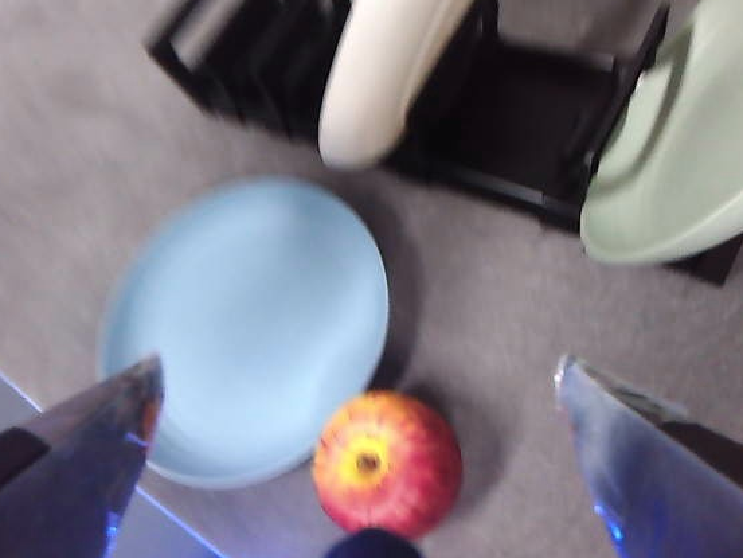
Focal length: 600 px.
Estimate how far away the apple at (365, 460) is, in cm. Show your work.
Real span ≈ 7.4 cm
Opposite edges: (314, 455), (461, 471)
Span in the image = √((461 - 314)² + (471 - 455)²) = 148 px
Distance = focal length · real span / span in the image = 600 · 7.4 / 148 = 30.0 cm
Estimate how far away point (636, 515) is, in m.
0.089
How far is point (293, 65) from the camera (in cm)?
43.7
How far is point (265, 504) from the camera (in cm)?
35.6
